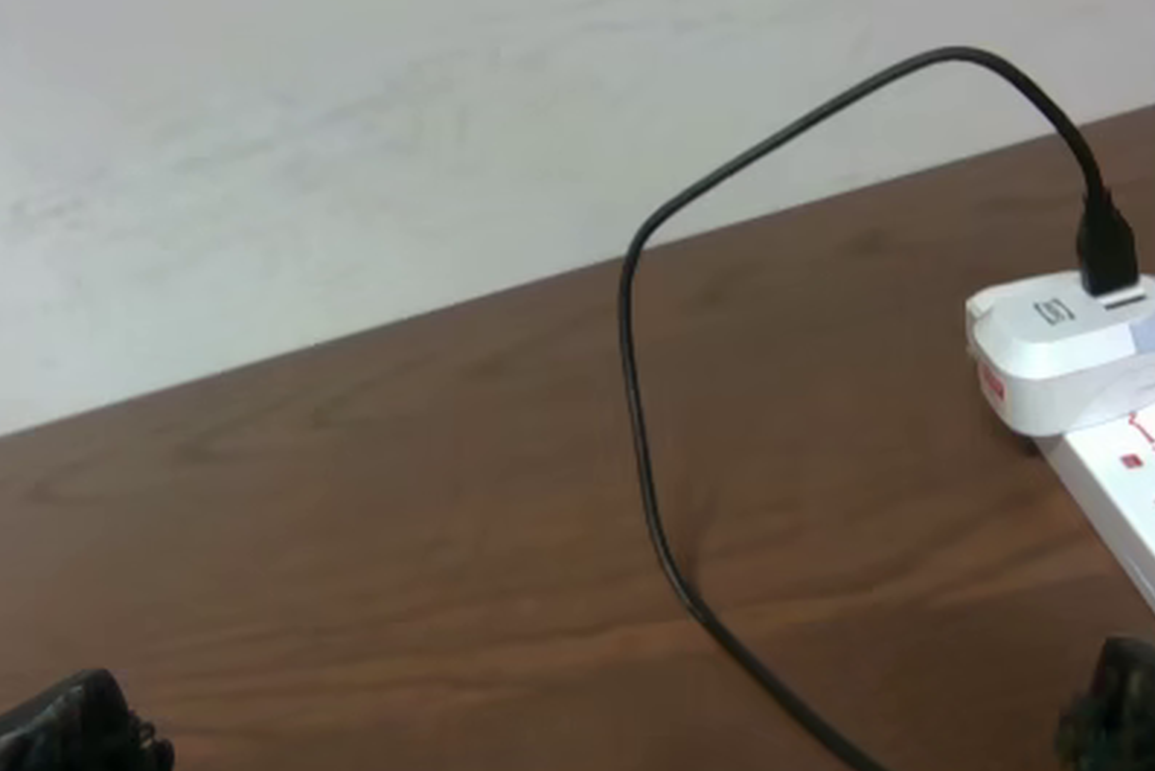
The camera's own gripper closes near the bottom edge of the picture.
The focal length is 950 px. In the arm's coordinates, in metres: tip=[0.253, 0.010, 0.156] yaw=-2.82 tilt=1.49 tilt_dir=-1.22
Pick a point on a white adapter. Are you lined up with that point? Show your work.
White adapter: at (1080, 356)
Spot straight below the gripper: below the image
Gap right in the image ≈ 0.131 m
Gap up in the image ≈ 0.204 m
Image right, in the arm's axes = (cos(yaw), sin(yaw)) = (cos(-2.82), sin(-2.82)) = (-0.949, -0.316)
Image up, in the arm's axes = (-sin(yaw), cos(yaw)) = (0.316, -0.949)
Move = gap right × image right + gap up × image up = 0.131 × (-0.949, -0.316) + 0.204 × (0.316, -0.949) = (-0.060, -0.235) m
Goal = tip + move = (0.253, 0.010) + (-0.060, -0.235) = (0.193, -0.225) m
Distance to move = √((-0.060)² + (-0.235)²) = 0.243 m
Lined up (within 0.02 m)? 0.243 ≥ 0.02, so no
